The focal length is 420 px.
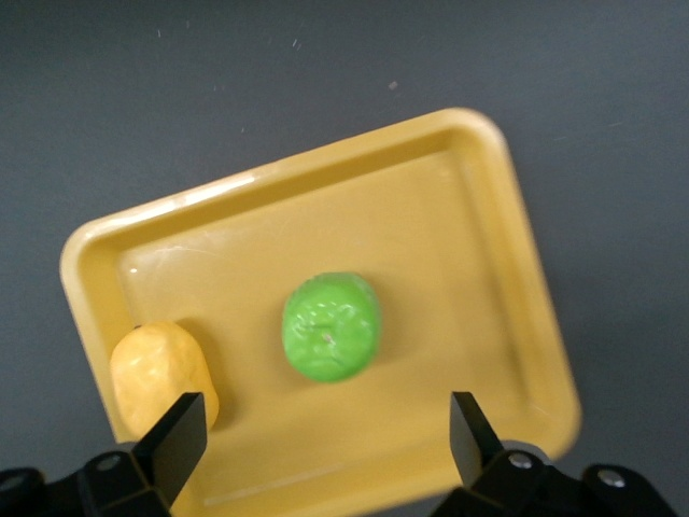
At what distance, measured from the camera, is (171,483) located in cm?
12.3

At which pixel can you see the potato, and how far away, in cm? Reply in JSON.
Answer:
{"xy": [163, 373], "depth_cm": 26.7}

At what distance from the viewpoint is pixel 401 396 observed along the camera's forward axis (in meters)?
0.323

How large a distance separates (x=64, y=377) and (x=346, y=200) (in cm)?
26.1

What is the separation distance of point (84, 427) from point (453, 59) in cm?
40.4

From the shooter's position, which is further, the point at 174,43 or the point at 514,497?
the point at 174,43

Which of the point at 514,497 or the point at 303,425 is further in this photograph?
the point at 303,425

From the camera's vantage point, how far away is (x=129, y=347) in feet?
0.882

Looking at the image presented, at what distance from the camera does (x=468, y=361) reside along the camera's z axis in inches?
12.64

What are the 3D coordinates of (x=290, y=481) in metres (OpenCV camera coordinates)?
(-0.045, 0.175, 0.326)

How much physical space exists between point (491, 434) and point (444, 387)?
0.212 metres

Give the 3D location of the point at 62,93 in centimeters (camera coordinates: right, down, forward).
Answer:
(-21.7, -12.8, 31.5)

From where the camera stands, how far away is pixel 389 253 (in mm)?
318

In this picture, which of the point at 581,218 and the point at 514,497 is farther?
the point at 581,218

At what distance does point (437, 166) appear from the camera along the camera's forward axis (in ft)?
1.037

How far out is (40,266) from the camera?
0.321 m

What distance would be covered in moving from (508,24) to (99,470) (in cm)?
36.1

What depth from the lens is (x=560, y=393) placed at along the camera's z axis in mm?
299

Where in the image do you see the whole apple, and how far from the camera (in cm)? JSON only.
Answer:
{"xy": [332, 326], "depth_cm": 26.4}
